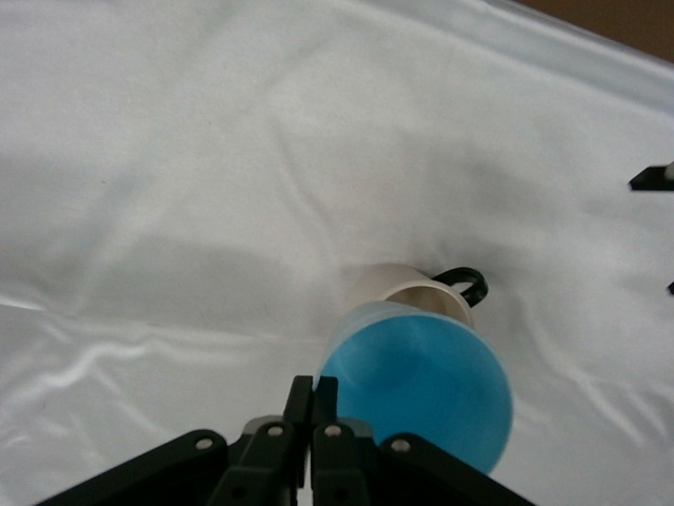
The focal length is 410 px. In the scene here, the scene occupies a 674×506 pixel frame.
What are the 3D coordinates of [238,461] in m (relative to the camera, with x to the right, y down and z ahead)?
(-0.026, 0.051, 0.102)

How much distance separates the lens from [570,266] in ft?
1.373

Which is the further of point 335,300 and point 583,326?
point 583,326

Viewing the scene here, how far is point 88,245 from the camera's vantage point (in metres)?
0.348

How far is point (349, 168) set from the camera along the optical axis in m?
0.369

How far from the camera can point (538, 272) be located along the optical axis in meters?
0.414

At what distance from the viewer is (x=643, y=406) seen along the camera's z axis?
46.3 centimetres

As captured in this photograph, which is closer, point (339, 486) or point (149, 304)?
point (339, 486)

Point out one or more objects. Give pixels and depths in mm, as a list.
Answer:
- blue cup (422, 389): 217 mm

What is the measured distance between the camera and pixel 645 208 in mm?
418

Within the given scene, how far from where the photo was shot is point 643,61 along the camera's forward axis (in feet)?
1.269

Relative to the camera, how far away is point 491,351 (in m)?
0.172

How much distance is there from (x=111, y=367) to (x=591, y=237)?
19.07 inches

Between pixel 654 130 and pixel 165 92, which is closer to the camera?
pixel 165 92

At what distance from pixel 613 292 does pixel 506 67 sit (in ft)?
0.851

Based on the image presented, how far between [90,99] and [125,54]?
0.047m

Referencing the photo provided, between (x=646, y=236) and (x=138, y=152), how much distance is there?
0.502 meters

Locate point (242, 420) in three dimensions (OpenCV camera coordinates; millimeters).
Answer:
(-96, 159, 398)
